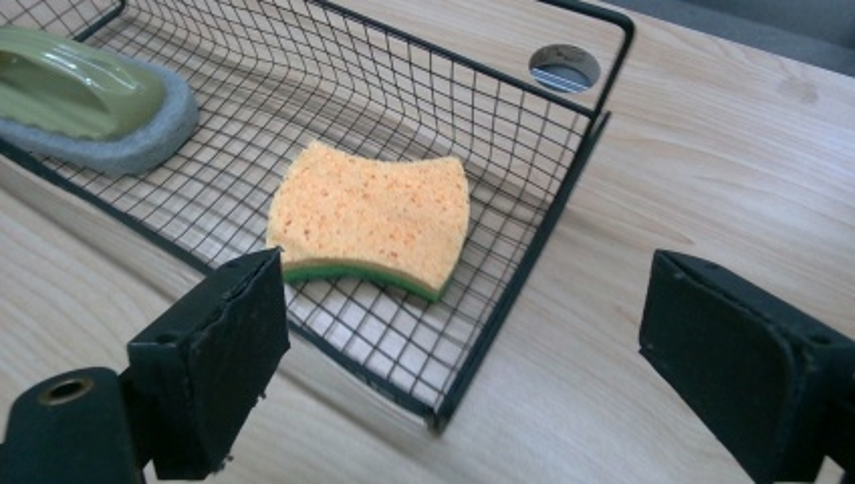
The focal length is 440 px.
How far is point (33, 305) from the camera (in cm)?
23.3
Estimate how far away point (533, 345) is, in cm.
21.6
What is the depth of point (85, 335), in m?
0.224
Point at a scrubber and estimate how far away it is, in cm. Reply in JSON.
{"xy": [99, 109], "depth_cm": 25.3}
